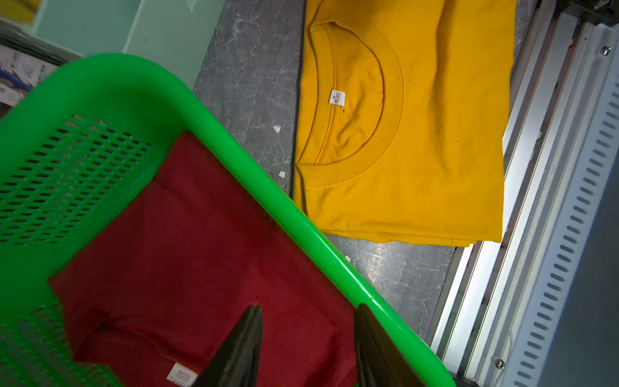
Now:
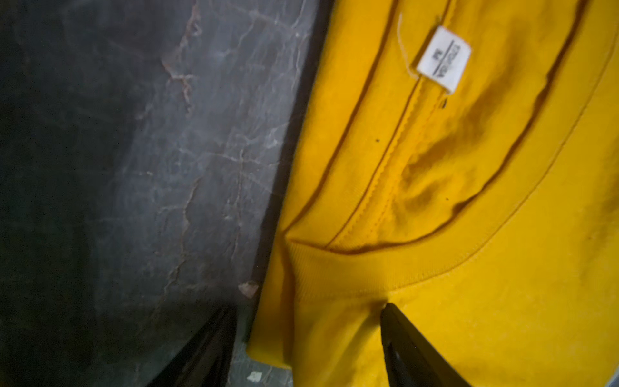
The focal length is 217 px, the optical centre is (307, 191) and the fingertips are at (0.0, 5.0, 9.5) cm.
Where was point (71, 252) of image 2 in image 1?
[219, 112]
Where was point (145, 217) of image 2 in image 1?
[242, 99]
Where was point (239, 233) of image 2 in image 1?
[273, 105]
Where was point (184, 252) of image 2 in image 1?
[254, 112]
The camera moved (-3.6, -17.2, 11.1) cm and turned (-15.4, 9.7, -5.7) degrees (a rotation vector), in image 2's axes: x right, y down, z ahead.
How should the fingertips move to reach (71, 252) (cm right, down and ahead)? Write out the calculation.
In image 1: (219, 112)
Lens distortion: small, but non-square pixels can throw off triangulation
Estimated depth ≈ 7.9 cm
Right of the camera = (x - centre x) × depth / focal length = (71 - 307) × 7.9 / 217 = -8.6 cm
Down from the camera = (y - centre y) × depth / focal length = (252 - 191) × 7.9 / 217 = 2.2 cm
From the fingertips = (right, down, depth) - fingertips = (-8.6, 2.2, 7.9) - (0.0, 5.0, 9.5) = (-8.6, -2.8, -1.6) cm
Would closing now pinch that exact spot? no
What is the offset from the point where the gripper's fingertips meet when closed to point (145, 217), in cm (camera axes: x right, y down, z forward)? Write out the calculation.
In image 1: (242, 99)
Lens distortion: small, but non-square pixels can throw off triangulation
Estimated depth ≈ 8.1 cm
Right of the camera = (x - centre x) × depth / focal length = (145 - 307) × 8.1 / 217 = -6.0 cm
Down from the camera = (y - centre y) × depth / focal length = (217 - 191) × 8.1 / 217 = 1.0 cm
From the fingertips = (right, down, depth) - fingertips = (-6.0, 1.0, 8.1) - (0.0, 5.0, 9.5) = (-6.0, -4.0, -1.4) cm
Would closing now pinch that exact spot? no
